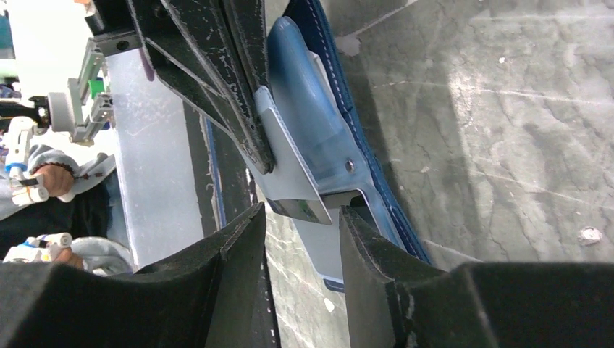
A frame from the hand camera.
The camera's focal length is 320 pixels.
camera depth of point (94,222) ... 0.930 metres
point (247,131) camera range ... 0.136 metres
which nearer point (276,184) or point (596,36) ... Point (596,36)
point (596,36) distance from point (276,184) ... 0.138 metres
